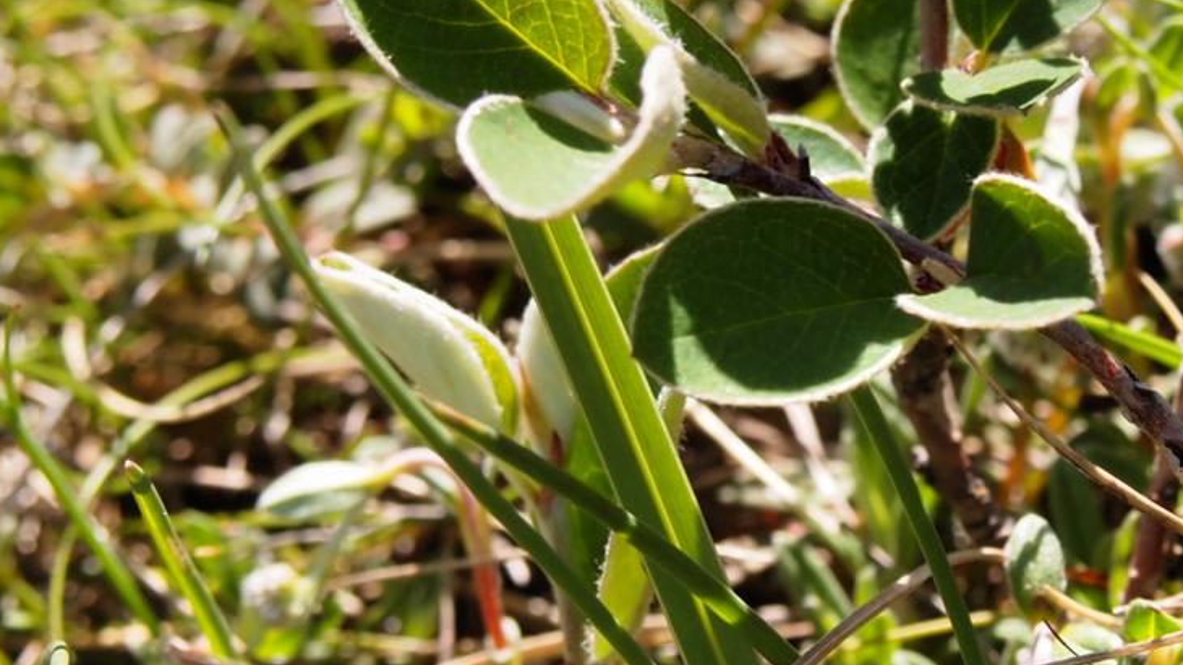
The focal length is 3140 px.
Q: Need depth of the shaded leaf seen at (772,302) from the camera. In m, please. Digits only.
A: 0.235
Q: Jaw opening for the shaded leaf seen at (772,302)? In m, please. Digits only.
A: 0.015
